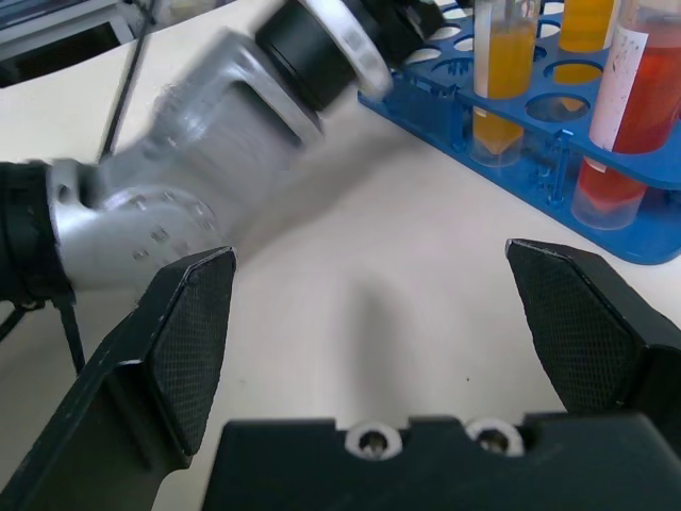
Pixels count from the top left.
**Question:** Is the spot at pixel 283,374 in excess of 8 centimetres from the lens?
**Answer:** Yes.

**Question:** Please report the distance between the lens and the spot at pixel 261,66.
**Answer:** About 15.5 centimetres.

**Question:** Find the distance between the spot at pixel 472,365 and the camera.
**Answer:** About 15.7 centimetres.

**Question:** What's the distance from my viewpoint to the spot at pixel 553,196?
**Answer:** About 20.6 centimetres.

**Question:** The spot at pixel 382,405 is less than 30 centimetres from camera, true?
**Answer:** Yes.

